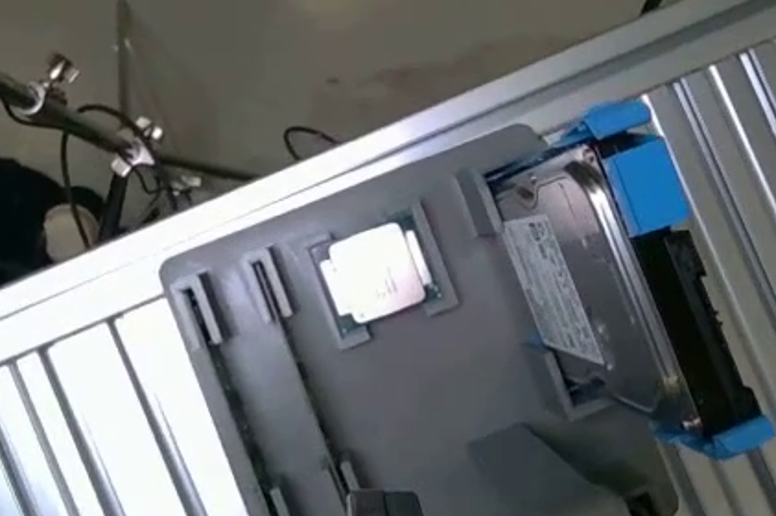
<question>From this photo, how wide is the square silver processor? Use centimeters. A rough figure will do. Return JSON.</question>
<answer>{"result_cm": 5}</answer>
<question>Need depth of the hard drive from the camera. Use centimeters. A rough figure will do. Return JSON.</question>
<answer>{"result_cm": 27}</answer>
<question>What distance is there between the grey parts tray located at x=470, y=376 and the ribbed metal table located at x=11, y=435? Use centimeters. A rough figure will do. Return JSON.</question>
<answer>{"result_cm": 24}</answer>
